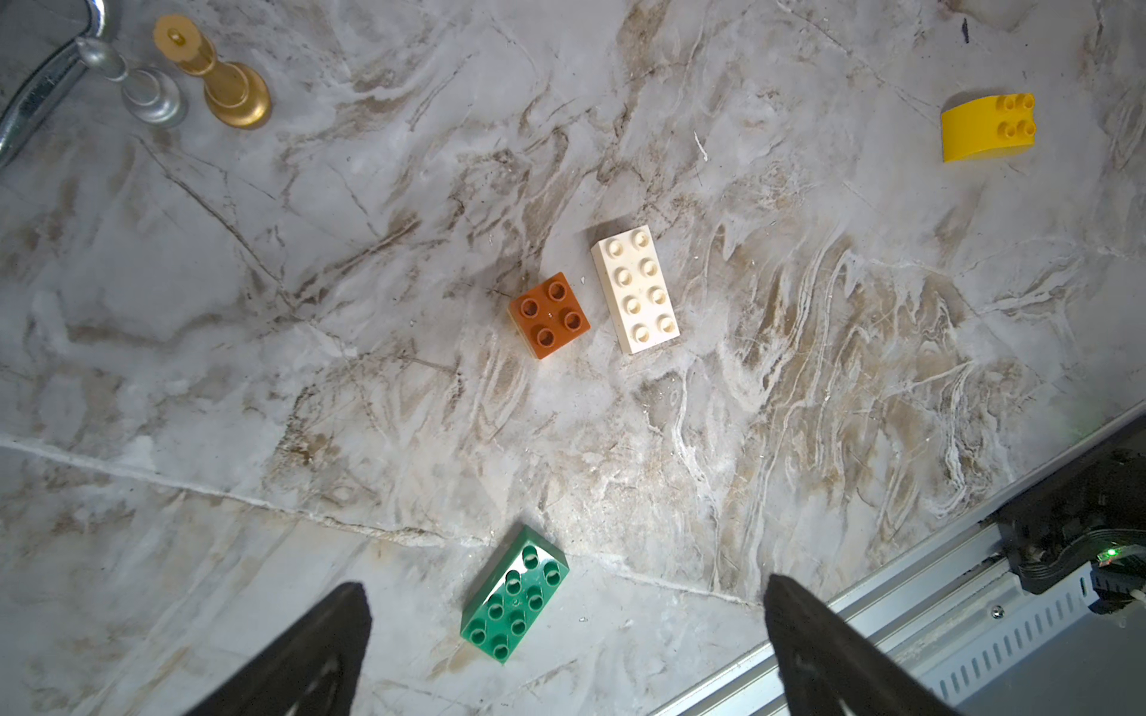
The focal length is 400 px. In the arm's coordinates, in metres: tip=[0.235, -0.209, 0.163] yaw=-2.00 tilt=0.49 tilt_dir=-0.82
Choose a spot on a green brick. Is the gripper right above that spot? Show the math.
Green brick: at (507, 605)
Where the gripper would land: (516, 454)
Error right in the image ≈ -0.007 m
Error up in the image ≈ -0.077 m
Image right, in the arm's axes = (cos(yaw), sin(yaw)) = (cos(-2.00), sin(-2.00)) = (-0.416, -0.909)
Image up, in the arm's axes = (-sin(yaw), cos(yaw)) = (0.909, -0.416)
Move = error right × image right + error up × image up = -0.007 × (-0.416, -0.909) + (-0.077) × (0.909, -0.416) = (-0.067, 0.038) m
Target = tip + move = (0.235, -0.209) + (-0.067, 0.038) = (0.168, -0.171) m
Distance to move = √((-0.067)² + 0.038²) = 0.077 m
Lined up (within 0.02 m)? 0.077 ≥ 0.02, so no
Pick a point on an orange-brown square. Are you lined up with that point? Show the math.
Orange-brown square: at (551, 321)
Where the gripper would land: (516, 454)
Error right in the image ≈ 0.015 m
Error up in the image ≈ 0.072 m
Image right, in the arm's axes = (cos(yaw), sin(yaw)) = (cos(-2.00), sin(-2.00)) = (-0.416, -0.909)
Image up, in the arm's axes = (-sin(yaw), cos(yaw)) = (0.909, -0.416)
Move = error right × image right + error up × image up = 0.015 × (-0.416, -0.909) + 0.072 × (0.909, -0.416) = (0.059, -0.044) m
Target = tip + move = (0.235, -0.209) + (0.059, -0.044) = (0.294, -0.253) m
Distance to move = √(0.059² + (-0.044)²) = 0.074 m
Lined up (within 0.02 m)? 0.074 ≥ 0.02, so no
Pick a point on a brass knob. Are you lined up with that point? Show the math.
Brass knob: at (236, 93)
Where the gripper would land: (516, 454)
Error right in the image ≈ -0.135 m
Error up in the image ≈ 0.178 m
Image right, in the arm's axes = (cos(yaw), sin(yaw)) = (cos(-2.00), sin(-2.00)) = (-0.416, -0.909)
Image up, in the arm's axes = (-sin(yaw), cos(yaw)) = (0.909, -0.416)
Move = error right × image right + error up × image up = -0.135 × (-0.416, -0.909) + 0.178 × (0.909, -0.416) = (0.218, 0.049) m
Target = tip + move = (0.235, -0.209) + (0.218, 0.049) = (0.453, -0.160) m
Distance to move = √(0.218² + 0.049²) = 0.223 m
Lined up (within 0.02 m)? 0.223 ≥ 0.02, so no
